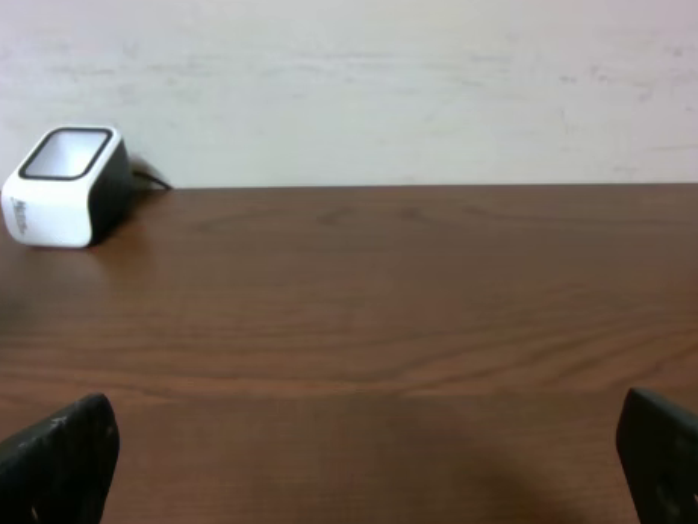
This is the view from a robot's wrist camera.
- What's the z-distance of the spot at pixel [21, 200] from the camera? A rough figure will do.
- 46 cm
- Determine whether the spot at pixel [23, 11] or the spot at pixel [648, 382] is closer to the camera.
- the spot at pixel [648, 382]
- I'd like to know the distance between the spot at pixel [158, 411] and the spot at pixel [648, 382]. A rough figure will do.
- 32 cm
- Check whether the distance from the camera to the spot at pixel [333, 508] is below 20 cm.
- no
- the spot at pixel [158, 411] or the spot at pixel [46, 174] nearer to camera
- the spot at pixel [158, 411]
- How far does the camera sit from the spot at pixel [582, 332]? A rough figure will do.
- 36 cm
